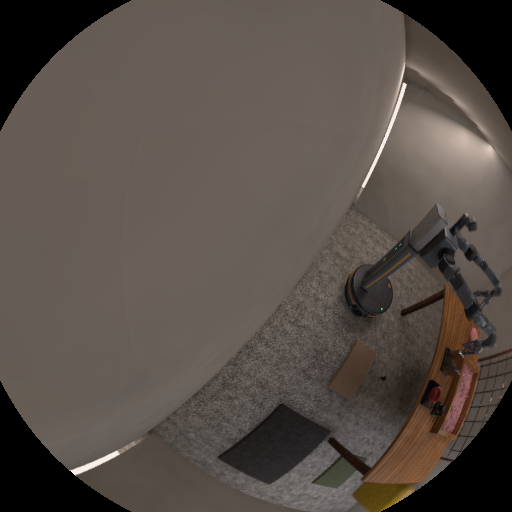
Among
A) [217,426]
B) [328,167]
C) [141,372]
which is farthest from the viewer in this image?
[217,426]

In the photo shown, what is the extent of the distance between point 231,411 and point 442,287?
377.1cm

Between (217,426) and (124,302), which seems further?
(217,426)

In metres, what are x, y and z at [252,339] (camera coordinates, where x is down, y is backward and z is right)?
(0.803, -1.517, -0.034)

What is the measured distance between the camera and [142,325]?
0.356 feet

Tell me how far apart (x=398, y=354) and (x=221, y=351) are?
2190 mm

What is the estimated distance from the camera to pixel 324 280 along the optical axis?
6.051 feet

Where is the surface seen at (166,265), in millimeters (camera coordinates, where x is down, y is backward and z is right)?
(6, -99, -57)

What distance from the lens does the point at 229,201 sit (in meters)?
0.113

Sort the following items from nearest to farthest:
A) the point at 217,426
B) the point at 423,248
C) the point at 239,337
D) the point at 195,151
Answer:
the point at 195,151
the point at 239,337
the point at 423,248
the point at 217,426

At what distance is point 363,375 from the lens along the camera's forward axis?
1.228m

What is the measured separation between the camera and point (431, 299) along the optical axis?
3.626ft

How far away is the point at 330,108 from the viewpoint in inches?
5.00

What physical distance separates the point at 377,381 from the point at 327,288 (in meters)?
1.312

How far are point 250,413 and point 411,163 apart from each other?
10.959ft

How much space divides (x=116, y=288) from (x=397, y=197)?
2.838 m

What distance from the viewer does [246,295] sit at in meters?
0.315

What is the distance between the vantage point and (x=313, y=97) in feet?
0.317

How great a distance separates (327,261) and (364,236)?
0.862 m

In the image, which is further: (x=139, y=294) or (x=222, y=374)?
(x=222, y=374)

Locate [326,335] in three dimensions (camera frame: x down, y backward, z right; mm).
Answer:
(815, -1528, 723)

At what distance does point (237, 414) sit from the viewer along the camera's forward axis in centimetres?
111.3

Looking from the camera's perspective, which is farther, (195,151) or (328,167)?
(328,167)
